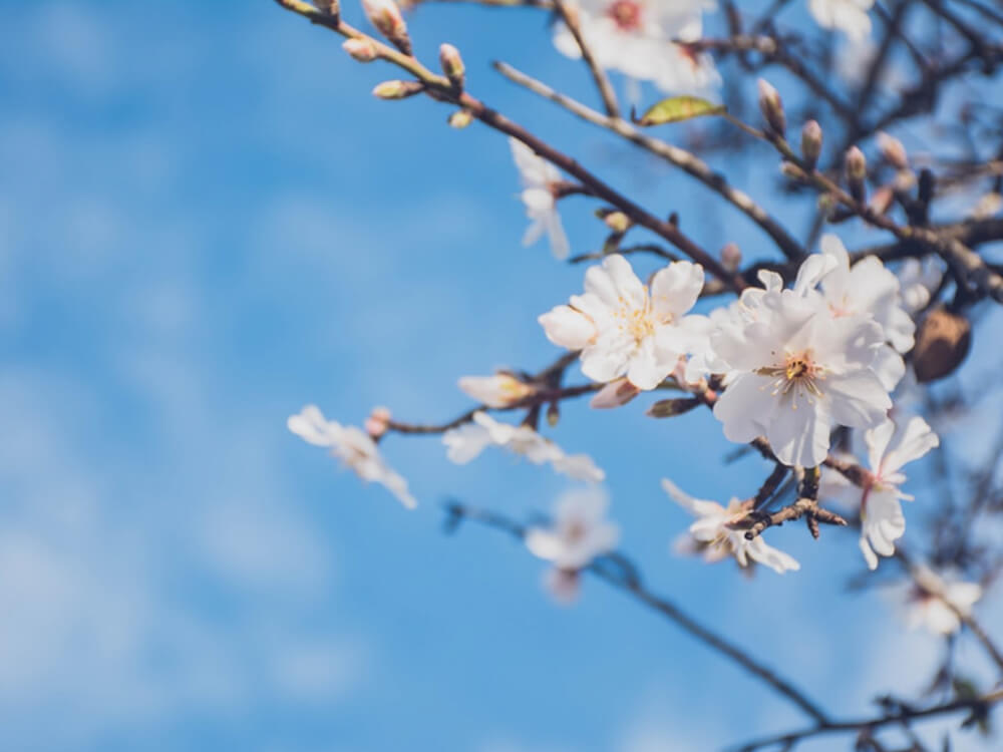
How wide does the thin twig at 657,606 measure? About 4 millimeters.
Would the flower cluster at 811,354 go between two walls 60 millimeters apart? Yes.
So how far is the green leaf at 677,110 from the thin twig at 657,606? About 170 millimeters.
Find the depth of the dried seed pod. About 334 millimeters.
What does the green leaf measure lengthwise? About 23 millimeters.
